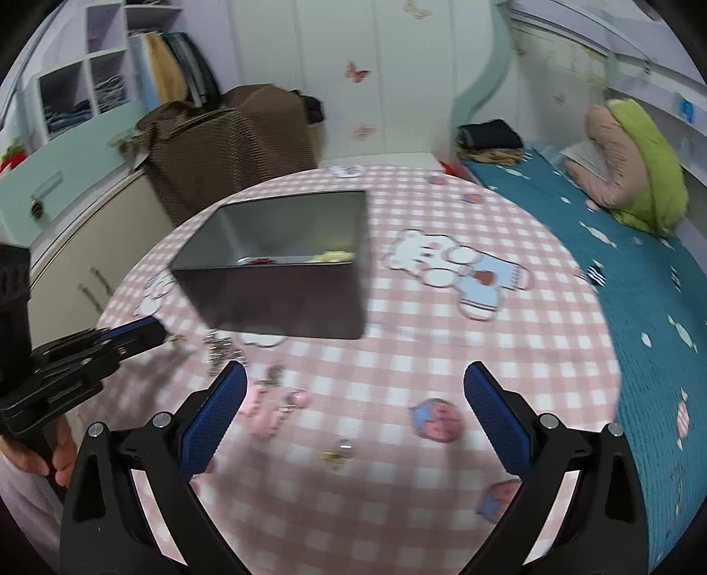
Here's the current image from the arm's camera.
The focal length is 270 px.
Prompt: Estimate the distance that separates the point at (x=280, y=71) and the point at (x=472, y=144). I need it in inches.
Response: about 41.3in

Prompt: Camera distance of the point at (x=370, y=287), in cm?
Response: about 21.3cm

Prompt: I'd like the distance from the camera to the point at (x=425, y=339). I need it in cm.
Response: about 18.2cm

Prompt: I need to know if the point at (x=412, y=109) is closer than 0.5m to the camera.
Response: no

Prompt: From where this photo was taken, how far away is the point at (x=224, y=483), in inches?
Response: about 4.7in

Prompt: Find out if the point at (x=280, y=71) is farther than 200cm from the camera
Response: no

